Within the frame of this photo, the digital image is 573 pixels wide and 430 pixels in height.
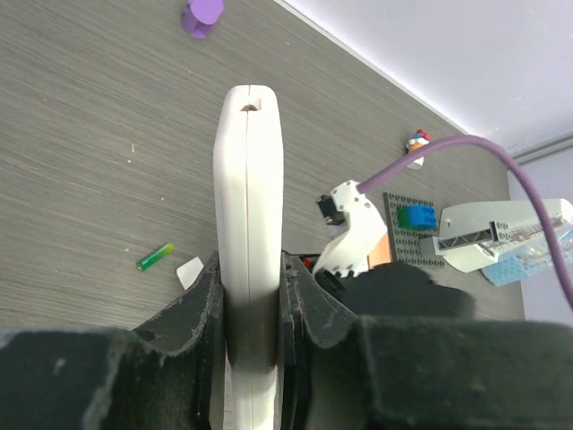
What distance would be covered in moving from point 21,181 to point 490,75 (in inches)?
33.01

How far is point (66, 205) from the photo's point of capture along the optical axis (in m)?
0.38

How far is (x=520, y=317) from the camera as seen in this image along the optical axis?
844 millimetres

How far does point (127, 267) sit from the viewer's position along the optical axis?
15.63 inches

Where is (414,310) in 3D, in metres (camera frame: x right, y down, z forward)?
(0.069, 0.051, 0.210)

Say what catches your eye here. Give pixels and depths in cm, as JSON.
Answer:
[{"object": "remote", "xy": [249, 179], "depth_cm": 8.7}]

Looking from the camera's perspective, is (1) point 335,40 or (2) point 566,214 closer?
(2) point 566,214

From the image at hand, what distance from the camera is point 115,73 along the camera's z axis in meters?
0.45

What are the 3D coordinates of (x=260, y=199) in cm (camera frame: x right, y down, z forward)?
(-0.6, -0.4, 9.0)

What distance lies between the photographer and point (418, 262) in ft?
2.21

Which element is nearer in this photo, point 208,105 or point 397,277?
point 397,277

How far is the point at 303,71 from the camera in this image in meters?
0.65

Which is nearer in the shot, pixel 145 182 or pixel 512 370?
pixel 512 370

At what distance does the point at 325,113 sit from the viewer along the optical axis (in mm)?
652

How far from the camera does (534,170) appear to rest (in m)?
0.99

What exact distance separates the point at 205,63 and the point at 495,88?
626 mm

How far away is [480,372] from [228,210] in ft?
0.22

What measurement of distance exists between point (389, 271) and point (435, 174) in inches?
24.58
